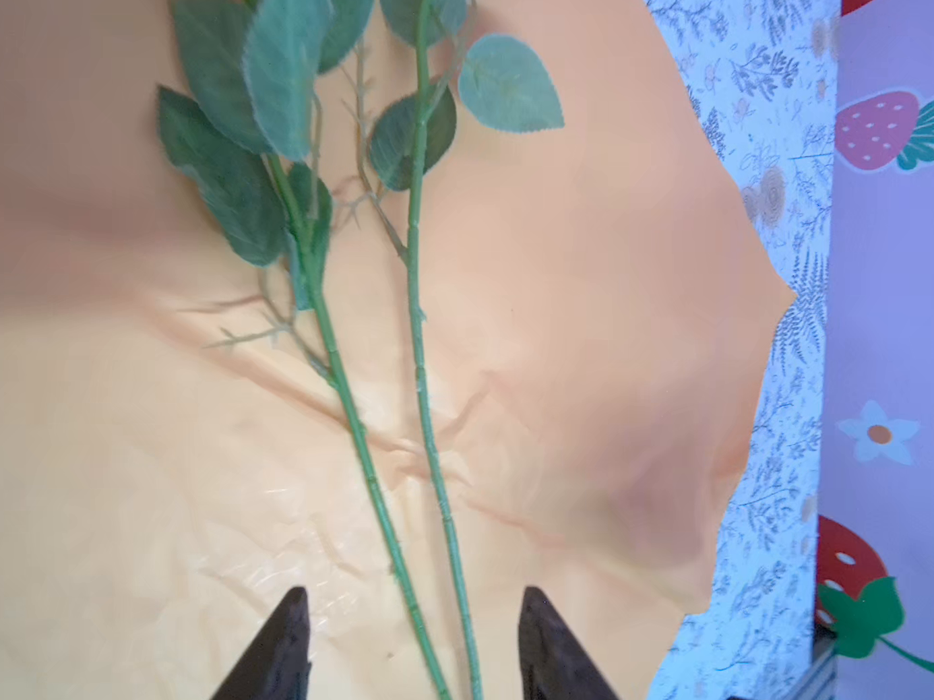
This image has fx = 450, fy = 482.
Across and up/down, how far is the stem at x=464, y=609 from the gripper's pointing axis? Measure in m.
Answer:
Right 0.027 meters / down 0.127 meters.
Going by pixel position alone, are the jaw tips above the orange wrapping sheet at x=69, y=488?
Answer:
No.
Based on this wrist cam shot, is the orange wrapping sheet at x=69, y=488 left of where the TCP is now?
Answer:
Yes.
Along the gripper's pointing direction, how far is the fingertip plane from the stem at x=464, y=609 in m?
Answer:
0.091 meters.
